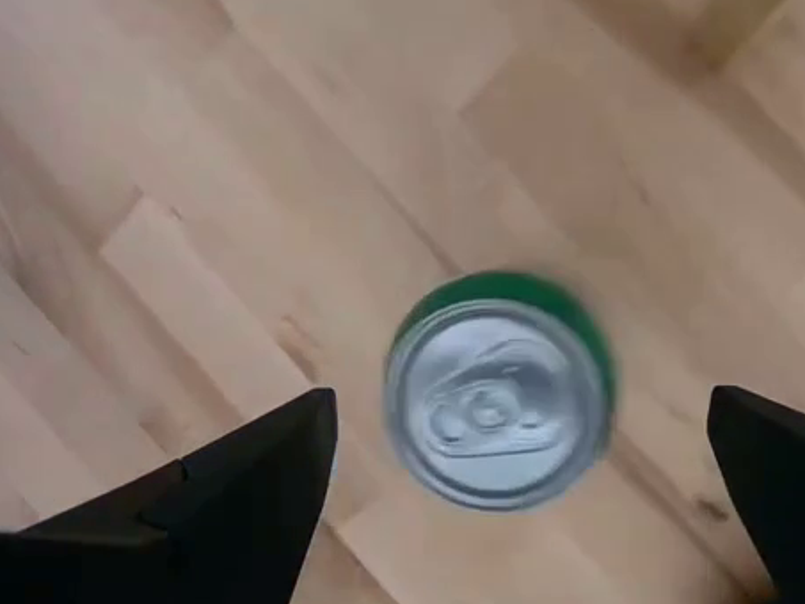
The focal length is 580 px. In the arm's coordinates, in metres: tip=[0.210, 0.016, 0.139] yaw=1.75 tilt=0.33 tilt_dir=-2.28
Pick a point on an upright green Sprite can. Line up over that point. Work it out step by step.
Upright green Sprite can: at (498, 404)
Spot straight below the gripper: (556, 354)
Gap right in the picture ≈ -0.017 m
Gap up in the picture ≈ -0.015 m
Picture right, in the arm's axes = (cos(yaw), sin(yaw)) = (cos(1.75), sin(1.75)) = (-0.178, 0.984)
Picture up, in the arm's axes = (-sin(yaw), cos(yaw)) = (-0.984, -0.178)
Move = gap right × picture right + gap up × picture up = -0.017 × (-0.178, 0.984) + (-0.015) × (-0.984, -0.178) = (0.018, -0.014) m
Goal = tip + move = (0.210, 0.016) + (0.018, -0.014) = (0.228, 0.002) m
Length of the move = √(0.018² + (-0.014)²) = 0.023 m
Already lined up (within 0.02 m)? 0.023 ≥ 0.02, so no
